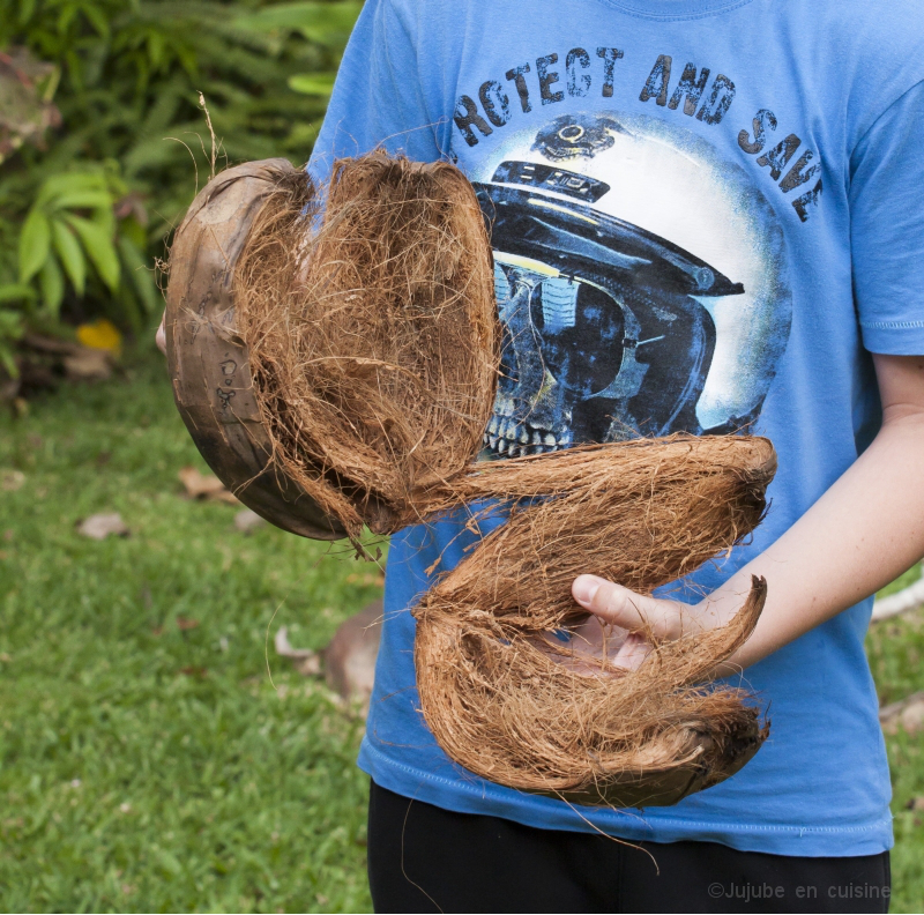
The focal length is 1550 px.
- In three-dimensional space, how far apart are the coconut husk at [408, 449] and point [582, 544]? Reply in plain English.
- Estimated: 118 millimetres.
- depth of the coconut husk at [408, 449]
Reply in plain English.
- Looks like 898 millimetres.
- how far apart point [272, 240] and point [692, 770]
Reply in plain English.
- Around 370 millimetres.
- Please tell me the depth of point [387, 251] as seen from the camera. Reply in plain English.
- Somewhere near 923 millimetres.
